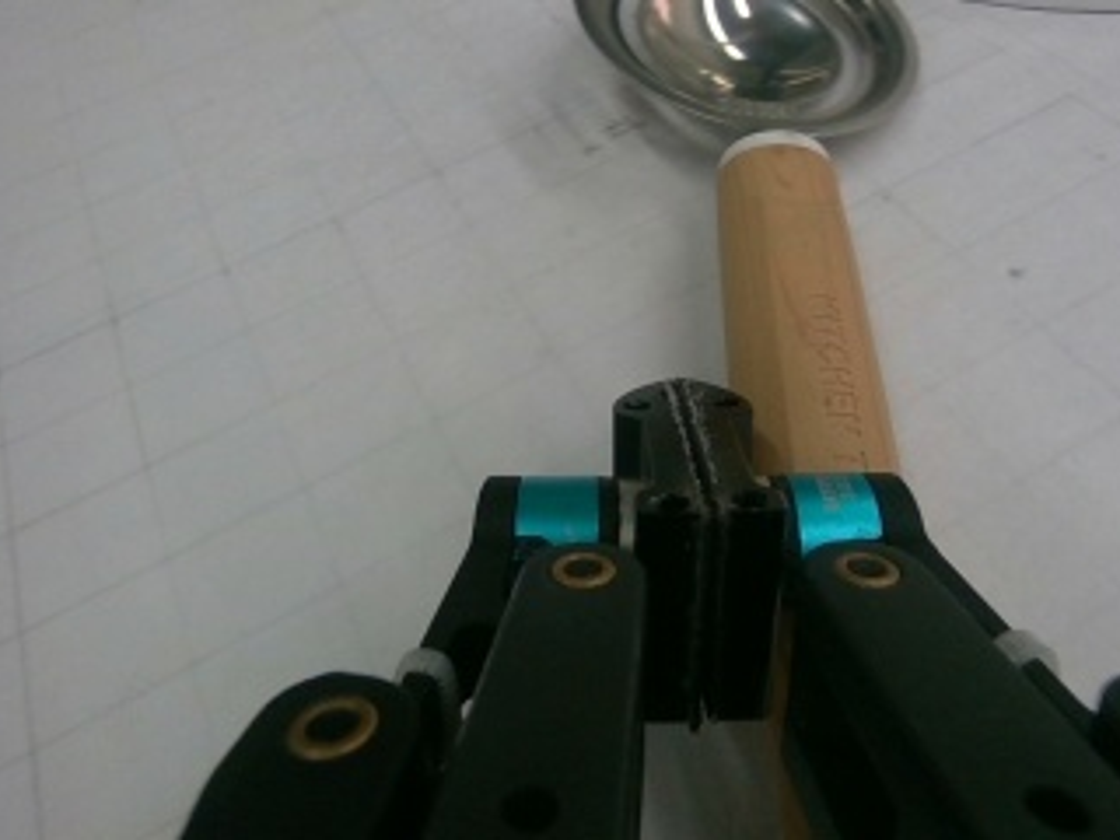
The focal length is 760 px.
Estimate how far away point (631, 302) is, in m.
0.137
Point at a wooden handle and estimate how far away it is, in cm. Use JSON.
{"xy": [803, 355], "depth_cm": 10.1}
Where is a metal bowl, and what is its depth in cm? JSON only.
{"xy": [803, 64], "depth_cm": 16.1}
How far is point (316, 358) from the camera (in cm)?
13.9
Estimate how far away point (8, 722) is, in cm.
11.0
